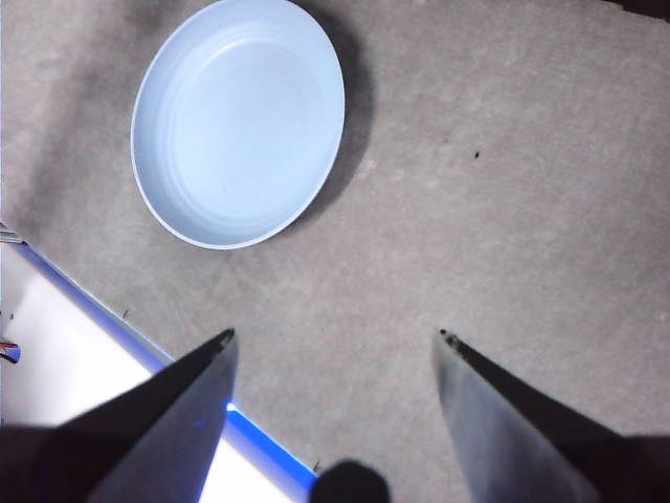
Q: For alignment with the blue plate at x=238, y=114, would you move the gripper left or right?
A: Left
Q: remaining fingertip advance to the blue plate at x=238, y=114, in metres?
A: 0.293 metres
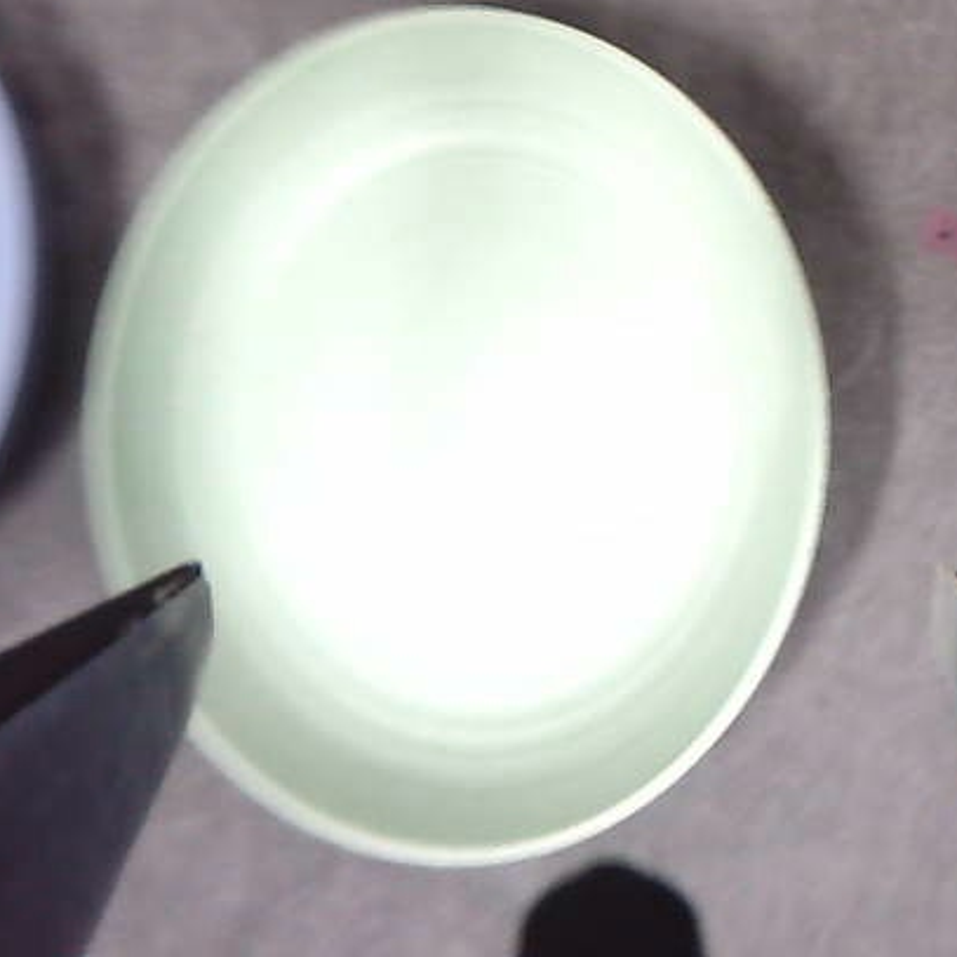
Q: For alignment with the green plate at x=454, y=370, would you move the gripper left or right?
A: Left
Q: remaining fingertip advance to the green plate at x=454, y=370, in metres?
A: 0.146 metres
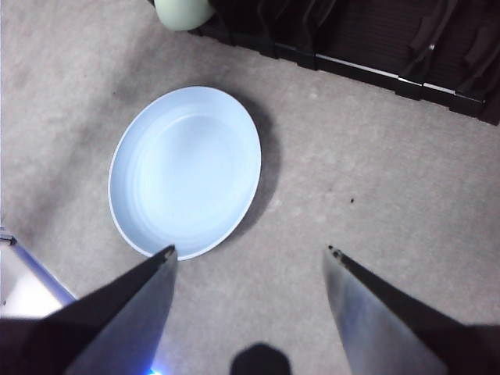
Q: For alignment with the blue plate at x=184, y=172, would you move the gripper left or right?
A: Left
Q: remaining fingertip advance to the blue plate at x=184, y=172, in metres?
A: 0.282 metres
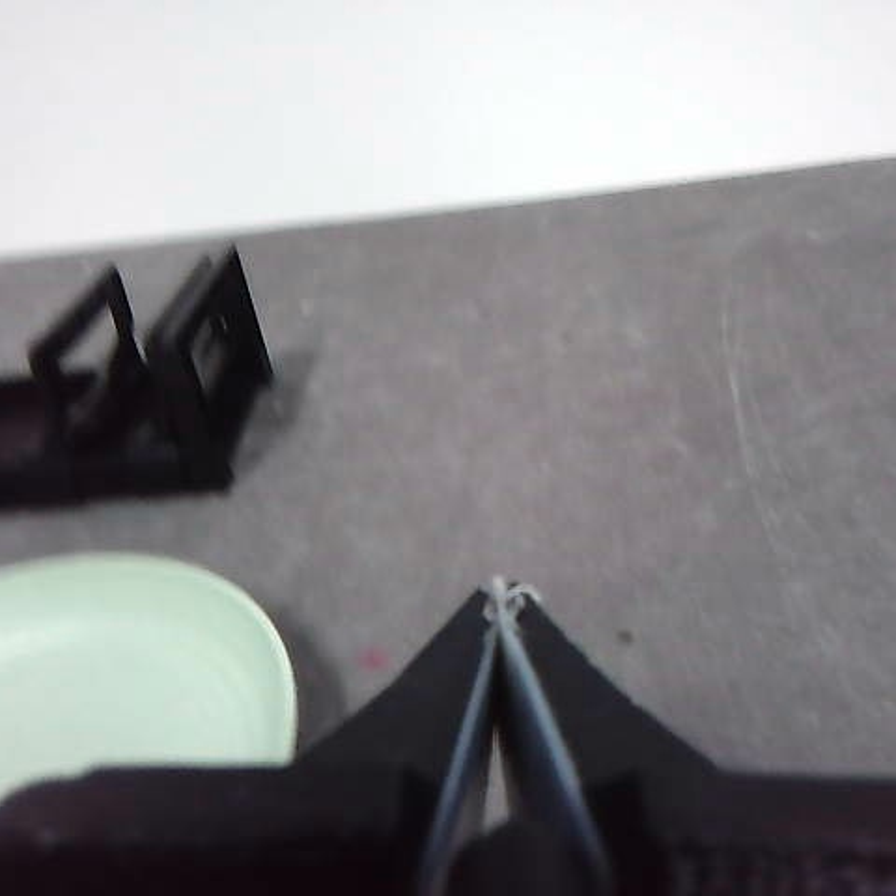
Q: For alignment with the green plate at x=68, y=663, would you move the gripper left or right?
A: Left
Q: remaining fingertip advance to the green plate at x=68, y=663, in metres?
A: 0.147 metres
